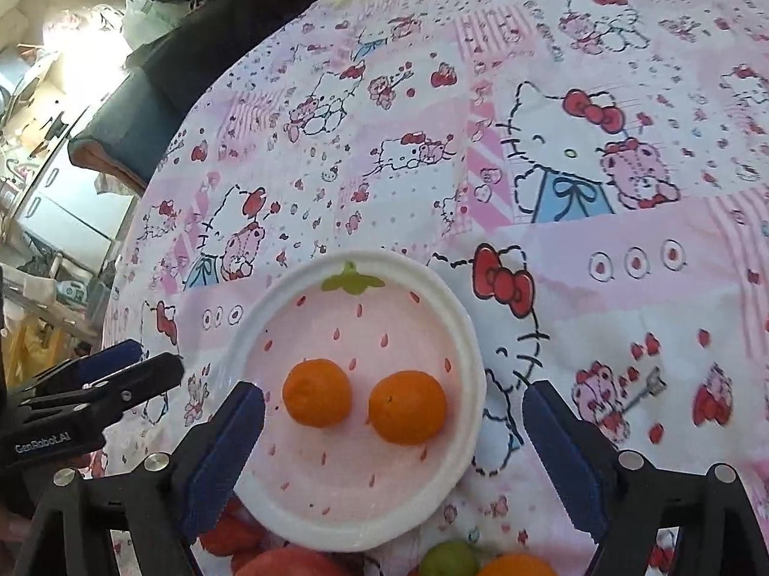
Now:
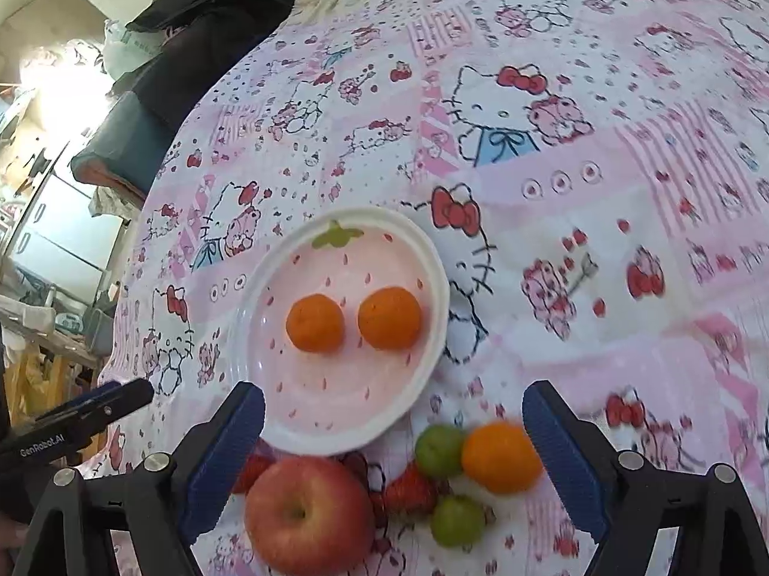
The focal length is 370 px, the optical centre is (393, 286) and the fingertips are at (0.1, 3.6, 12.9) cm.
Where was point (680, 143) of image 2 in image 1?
out of view
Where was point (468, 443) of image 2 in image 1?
out of view
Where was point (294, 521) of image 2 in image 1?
out of view
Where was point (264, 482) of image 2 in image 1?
[250, 573]
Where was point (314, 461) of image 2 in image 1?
[306, 556]
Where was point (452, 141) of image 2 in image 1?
[506, 183]
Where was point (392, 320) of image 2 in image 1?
[411, 416]
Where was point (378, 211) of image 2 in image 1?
[405, 263]
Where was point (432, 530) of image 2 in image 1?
out of view
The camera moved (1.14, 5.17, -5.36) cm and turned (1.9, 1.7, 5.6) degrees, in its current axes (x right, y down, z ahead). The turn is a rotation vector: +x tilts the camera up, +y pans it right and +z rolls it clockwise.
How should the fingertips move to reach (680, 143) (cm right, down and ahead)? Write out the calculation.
In image 1: out of view, so can't triangulate
Estimated depth ~ 18.2 cm
Right of the camera ~ 19.8 cm
Down from the camera ~ -9.9 cm
From the fingertips = (right, down, depth) - fingertips = (19.8, -9.9, 18.2) - (0.1, 3.6, 12.9) = (19.7, -13.5, 5.3) cm
Between the fingers? no
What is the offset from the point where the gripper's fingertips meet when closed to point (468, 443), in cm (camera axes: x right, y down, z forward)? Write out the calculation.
In image 1: out of view, so can't triangulate
Estimated depth ~ 17.5 cm
Right of the camera ~ 3.9 cm
Down from the camera ~ 8.1 cm
From the fingertips = (right, down, depth) - fingertips = (3.9, 8.1, 17.5) - (0.1, 3.6, 12.9) = (3.8, 4.5, 4.6) cm
Between the fingers? no
